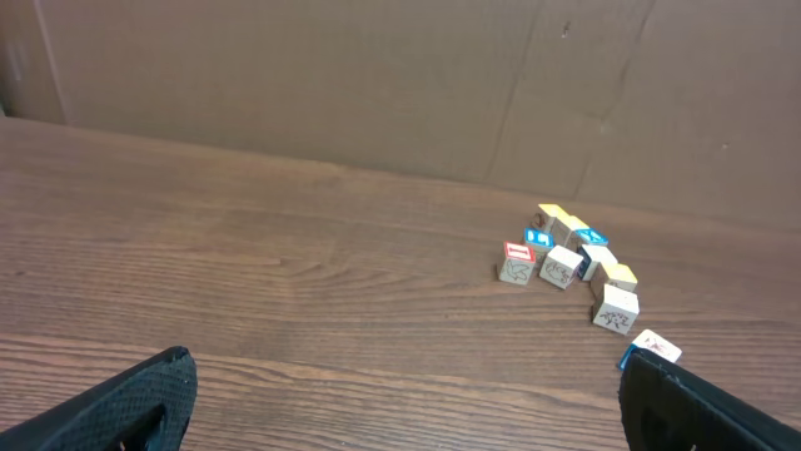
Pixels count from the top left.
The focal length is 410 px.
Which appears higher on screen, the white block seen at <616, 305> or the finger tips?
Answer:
the white block seen at <616, 305>
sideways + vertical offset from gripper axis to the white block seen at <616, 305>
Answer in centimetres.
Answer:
19.4 to the right; 15.3 down
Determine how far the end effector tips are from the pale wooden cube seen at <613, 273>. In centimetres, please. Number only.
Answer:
38.0
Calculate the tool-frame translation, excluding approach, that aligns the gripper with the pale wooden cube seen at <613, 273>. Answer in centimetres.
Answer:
21.3 to the right; 15.0 down
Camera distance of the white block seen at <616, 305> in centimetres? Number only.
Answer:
36.6
